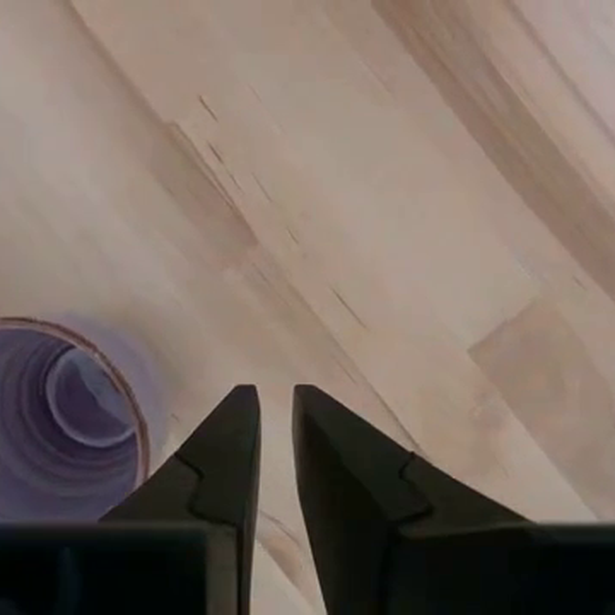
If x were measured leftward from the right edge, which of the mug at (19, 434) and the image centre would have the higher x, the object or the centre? the object
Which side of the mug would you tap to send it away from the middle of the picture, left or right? right
